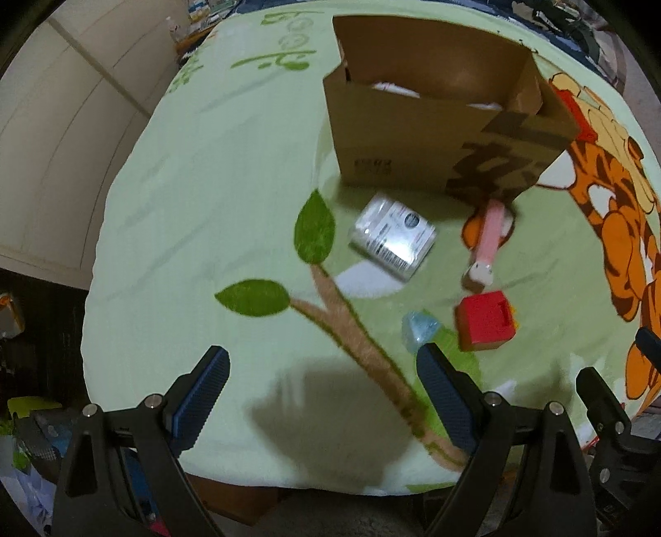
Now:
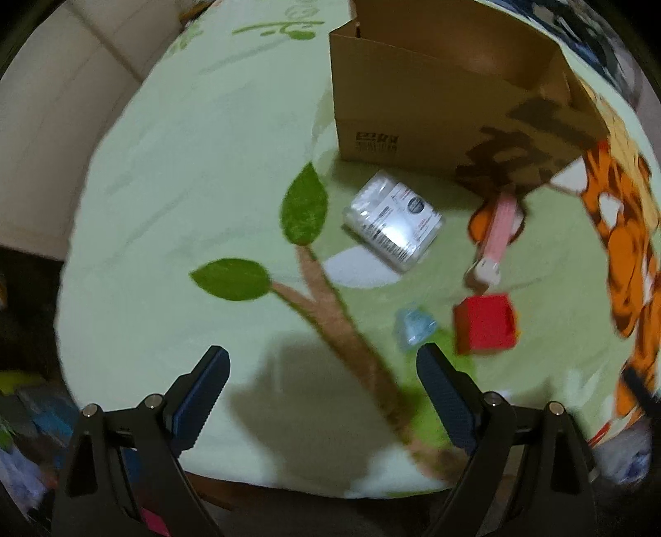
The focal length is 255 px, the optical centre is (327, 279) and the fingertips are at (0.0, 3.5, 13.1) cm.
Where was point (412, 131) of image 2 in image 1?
[401, 155]
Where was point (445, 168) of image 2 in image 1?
[436, 183]
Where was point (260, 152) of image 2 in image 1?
[270, 182]
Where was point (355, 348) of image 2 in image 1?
[368, 352]
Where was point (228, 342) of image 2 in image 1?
[252, 354]
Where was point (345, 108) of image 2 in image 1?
[342, 139]
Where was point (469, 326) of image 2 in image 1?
[468, 324]
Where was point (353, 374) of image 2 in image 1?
[366, 375]
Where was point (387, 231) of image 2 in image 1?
[388, 245]
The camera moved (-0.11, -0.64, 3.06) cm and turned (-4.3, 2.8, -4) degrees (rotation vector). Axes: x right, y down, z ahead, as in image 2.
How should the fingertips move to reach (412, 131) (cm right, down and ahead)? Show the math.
Same point in image 1: (401, 155)
Lens distortion: too large to triangulate
Depth by eye ≈ 18.0 cm
Right of the camera ≈ 7.1 cm
Down from the camera ≈ -12.5 cm
From the fingertips = (right, down, depth) - fingertips = (7.1, -12.5, 18.0) - (0.0, 3.5, 13.1) = (7.1, -16.0, 4.9) cm
Would the fingertips close on that exact spot? no
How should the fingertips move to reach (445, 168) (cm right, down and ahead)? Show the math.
Same point in image 1: (436, 183)
Lens distortion: too large to triangulate
Depth by eye ≈ 22.1 cm
Right of the camera ≈ 12.0 cm
Down from the camera ≈ -11.4 cm
From the fingertips = (right, down, depth) - fingertips = (12.0, -11.4, 22.1) - (0.0, 3.5, 13.1) = (12.0, -14.9, 9.0) cm
Would the fingertips close on that exact spot? no
